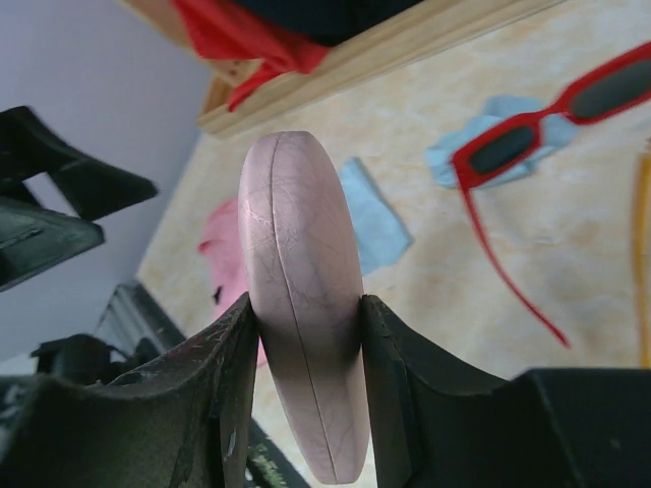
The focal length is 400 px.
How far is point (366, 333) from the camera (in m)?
0.118
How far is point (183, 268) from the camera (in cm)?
62.9
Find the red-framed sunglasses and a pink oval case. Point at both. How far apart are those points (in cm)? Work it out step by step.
Red-framed sunglasses: pixel (464, 163), depth ≈ 30.4 cm
Pink oval case: pixel (300, 234), depth ≈ 10.6 cm
Difference in the image plane ≈ 12.8 cm
Depth difference = 30.4 - 10.6 = 19.8 cm
Straight-line distance = √(difference in the image plane² + depth difference²) = √(12.8² + 19.8²) = 23.6 cm
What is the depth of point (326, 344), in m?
0.117
